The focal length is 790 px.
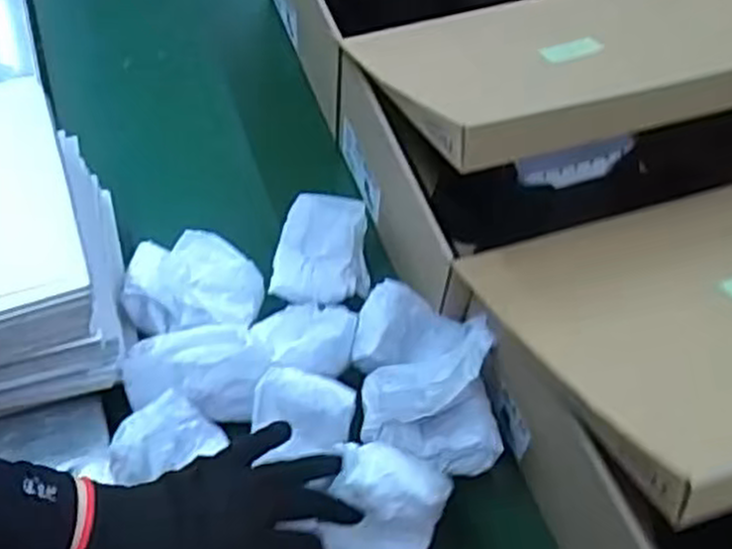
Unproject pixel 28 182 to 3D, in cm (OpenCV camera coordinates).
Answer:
(-30.2, -8.2, 68.7)

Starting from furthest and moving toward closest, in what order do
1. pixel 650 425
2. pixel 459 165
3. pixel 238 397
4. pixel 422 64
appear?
pixel 422 64 → pixel 238 397 → pixel 459 165 → pixel 650 425

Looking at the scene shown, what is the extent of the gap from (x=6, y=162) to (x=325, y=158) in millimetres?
318

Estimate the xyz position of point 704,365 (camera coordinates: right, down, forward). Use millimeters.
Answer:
(206, 56, 504)

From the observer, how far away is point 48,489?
41.2cm

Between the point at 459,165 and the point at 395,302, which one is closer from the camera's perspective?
the point at 459,165

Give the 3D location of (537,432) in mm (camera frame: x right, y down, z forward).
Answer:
(126, 118, 597)

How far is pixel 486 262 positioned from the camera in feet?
1.892

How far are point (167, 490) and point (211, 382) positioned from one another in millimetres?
120

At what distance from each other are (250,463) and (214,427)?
0.119 metres

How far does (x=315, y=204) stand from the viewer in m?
0.700

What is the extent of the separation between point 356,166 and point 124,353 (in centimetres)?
32.3

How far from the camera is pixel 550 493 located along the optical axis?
59.6 centimetres

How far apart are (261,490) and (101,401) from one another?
19.0 centimetres

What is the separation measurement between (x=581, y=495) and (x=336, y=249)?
282 millimetres

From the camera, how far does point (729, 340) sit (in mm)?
515

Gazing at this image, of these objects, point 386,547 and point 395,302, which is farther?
point 395,302

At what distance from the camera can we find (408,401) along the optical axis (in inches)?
21.83

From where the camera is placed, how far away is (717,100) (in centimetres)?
55.8

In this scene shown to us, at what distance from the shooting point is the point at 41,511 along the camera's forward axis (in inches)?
16.37

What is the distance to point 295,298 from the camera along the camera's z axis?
66.2 centimetres

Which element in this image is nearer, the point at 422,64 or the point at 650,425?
the point at 650,425

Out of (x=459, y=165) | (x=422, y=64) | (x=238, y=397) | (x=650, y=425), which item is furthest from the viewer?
(x=422, y=64)
